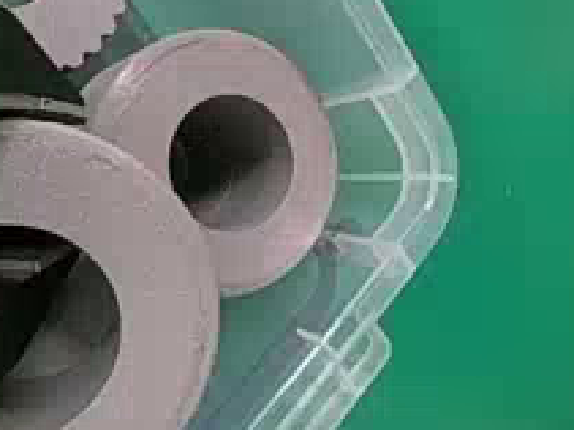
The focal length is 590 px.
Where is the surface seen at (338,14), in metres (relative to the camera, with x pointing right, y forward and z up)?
(0.018, 0.200, 0.070)

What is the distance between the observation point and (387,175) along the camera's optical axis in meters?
0.233

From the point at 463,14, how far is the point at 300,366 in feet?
1.098

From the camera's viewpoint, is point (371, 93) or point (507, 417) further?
point (507, 417)

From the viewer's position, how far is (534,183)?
0.473 meters

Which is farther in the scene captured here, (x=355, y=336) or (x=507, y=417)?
(x=507, y=417)

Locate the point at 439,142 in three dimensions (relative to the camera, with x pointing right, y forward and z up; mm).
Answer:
(58, 218, 27)

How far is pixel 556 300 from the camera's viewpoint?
1.610 feet

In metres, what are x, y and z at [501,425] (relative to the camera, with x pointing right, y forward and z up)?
(0.169, 0.459, -0.165)

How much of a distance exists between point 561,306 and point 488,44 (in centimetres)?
23.1

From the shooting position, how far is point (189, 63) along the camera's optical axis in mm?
202

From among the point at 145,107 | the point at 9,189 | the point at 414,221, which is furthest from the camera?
the point at 414,221

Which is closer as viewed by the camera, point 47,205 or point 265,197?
point 47,205

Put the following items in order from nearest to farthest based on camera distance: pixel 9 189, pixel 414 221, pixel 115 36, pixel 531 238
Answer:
pixel 9 189
pixel 414 221
pixel 115 36
pixel 531 238

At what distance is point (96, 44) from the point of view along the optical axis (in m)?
0.234

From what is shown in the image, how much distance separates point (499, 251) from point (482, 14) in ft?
0.606

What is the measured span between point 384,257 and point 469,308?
0.835ft

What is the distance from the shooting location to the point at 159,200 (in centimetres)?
15.0

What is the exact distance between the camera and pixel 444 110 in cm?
42.1

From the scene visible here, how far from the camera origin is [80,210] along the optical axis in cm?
14.4

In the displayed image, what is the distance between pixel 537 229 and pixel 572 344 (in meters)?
0.113

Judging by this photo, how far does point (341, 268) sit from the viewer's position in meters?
0.225

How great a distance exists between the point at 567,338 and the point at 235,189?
0.385m
